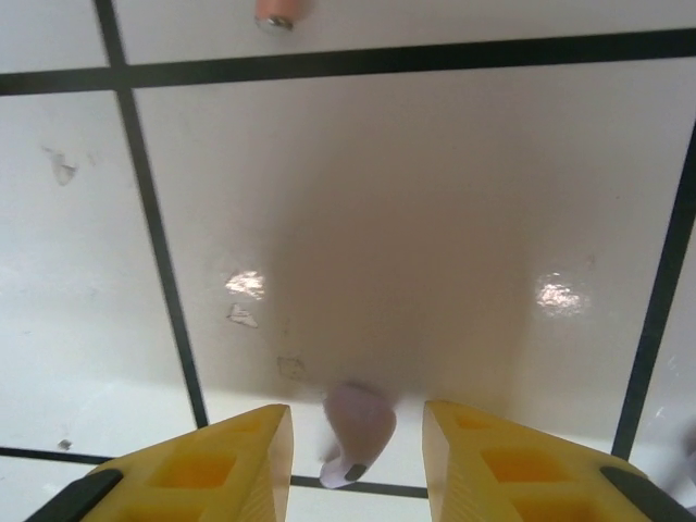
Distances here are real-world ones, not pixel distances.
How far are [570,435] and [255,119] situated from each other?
0.094m

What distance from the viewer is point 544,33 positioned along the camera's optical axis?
0.217ft

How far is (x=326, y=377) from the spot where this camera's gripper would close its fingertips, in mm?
13

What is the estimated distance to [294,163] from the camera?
8.0 cm

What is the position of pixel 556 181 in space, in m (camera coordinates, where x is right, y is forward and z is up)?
(0.036, 0.074, 0.015)

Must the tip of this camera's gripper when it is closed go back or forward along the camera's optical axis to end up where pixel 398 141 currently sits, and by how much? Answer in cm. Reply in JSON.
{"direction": "back", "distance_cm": 1.7}

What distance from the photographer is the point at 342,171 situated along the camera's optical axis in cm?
7.9

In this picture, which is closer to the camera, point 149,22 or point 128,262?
point 149,22

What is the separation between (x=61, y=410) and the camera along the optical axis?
0.118m

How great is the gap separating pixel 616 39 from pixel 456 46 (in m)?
0.024

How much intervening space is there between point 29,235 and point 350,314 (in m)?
0.075

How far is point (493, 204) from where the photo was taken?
0.078 m

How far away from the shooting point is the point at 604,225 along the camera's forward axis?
76 mm

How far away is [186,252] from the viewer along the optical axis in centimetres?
9.1

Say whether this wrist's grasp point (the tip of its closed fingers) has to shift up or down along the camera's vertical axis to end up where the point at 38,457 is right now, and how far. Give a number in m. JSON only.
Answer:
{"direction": "down", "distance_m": 0.023}

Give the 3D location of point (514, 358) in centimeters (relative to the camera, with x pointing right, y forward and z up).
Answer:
(3.5, 9.0, -1.9)

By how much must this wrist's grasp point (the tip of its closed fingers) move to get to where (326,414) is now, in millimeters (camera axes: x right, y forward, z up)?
(-7, 8, -1)

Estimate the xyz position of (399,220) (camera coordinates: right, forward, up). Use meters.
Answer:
(0.010, 0.082, 0.009)

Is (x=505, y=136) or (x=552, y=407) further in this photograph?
(x=552, y=407)

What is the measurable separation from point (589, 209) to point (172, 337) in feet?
0.303

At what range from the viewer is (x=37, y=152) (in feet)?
0.287

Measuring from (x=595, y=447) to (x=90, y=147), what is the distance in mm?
126

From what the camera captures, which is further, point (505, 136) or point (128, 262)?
point (128, 262)

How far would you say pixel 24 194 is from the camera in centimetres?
9.2

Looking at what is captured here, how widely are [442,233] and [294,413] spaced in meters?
0.058
